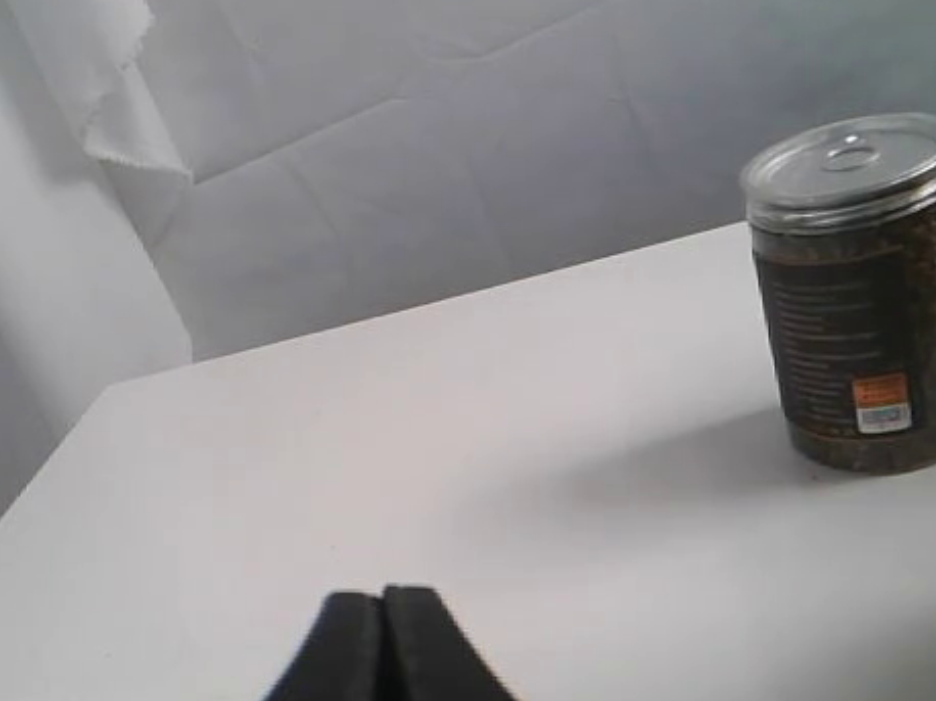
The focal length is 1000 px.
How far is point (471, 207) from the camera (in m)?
0.78
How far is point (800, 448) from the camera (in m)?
0.41
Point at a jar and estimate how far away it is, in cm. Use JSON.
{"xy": [857, 295], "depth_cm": 35.1}
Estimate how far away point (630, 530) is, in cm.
41.5
